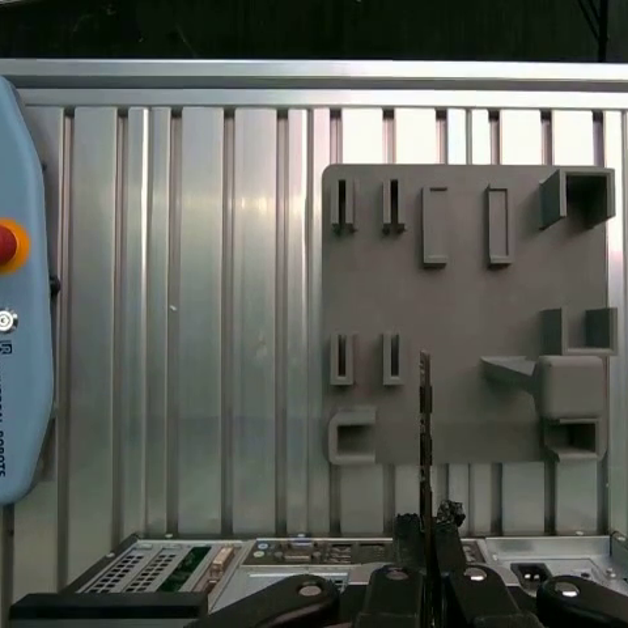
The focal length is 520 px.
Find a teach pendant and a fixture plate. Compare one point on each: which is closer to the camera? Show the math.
Teach pendant: at (1, 288), depth ≈ 33.9 cm
Fixture plate: at (463, 315), depth ≈ 37.5 cm
Compare the depths: 33.9 < 37.5
Closer: teach pendant
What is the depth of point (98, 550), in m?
0.37
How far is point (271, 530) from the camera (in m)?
0.37
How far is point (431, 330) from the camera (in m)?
0.38
